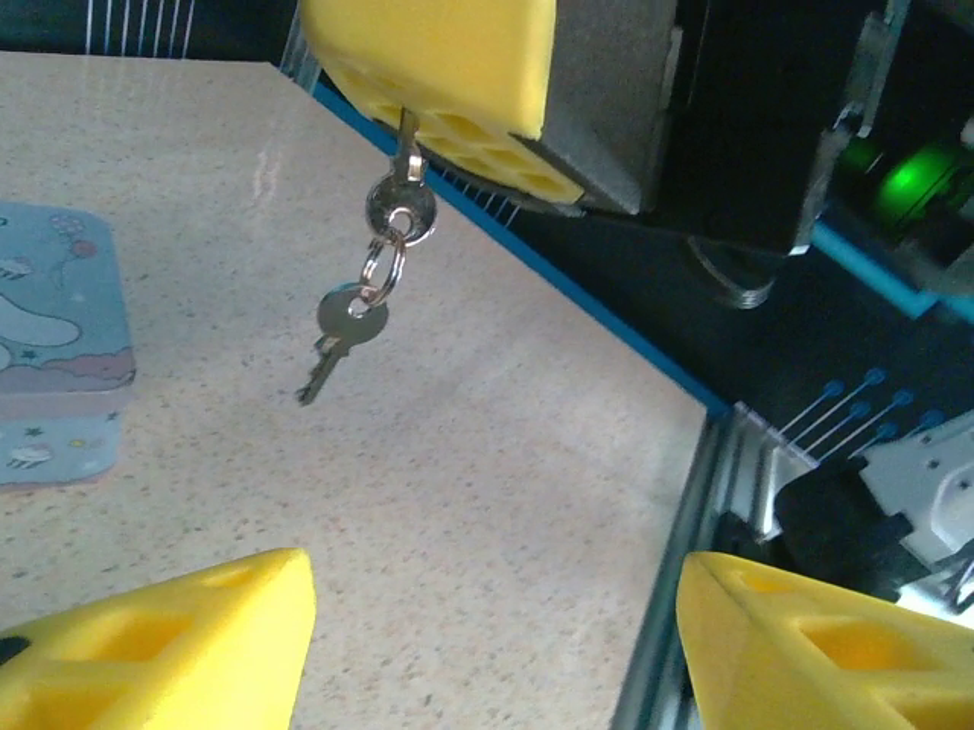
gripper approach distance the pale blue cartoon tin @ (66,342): 16.4 cm
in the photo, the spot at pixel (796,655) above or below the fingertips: below
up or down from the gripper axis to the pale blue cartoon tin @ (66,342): down
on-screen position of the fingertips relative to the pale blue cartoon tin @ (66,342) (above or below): below
